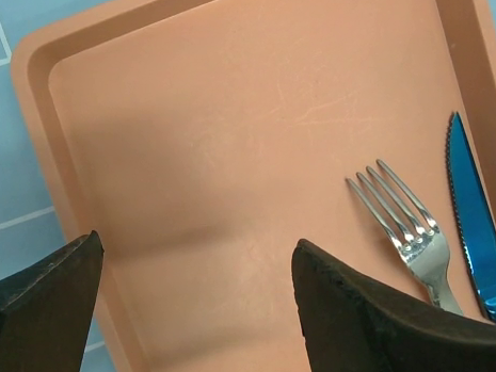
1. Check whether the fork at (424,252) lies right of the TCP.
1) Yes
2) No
1
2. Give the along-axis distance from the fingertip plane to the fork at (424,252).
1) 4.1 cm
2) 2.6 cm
1
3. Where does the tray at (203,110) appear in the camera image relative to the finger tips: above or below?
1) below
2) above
2
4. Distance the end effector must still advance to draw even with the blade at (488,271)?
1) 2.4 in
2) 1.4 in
2
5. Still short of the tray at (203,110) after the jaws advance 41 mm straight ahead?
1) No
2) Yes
2
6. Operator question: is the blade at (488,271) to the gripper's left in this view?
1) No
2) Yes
1
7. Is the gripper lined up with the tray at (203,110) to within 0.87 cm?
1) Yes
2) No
2
